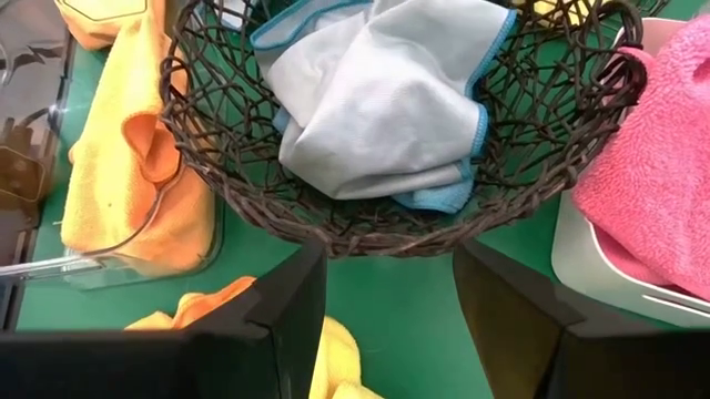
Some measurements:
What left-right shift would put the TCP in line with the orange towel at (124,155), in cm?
17.3 centimetres to the left
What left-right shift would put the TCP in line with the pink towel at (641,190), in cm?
14.7 centimetres to the right
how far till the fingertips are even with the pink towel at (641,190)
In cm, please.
8.8 centimetres
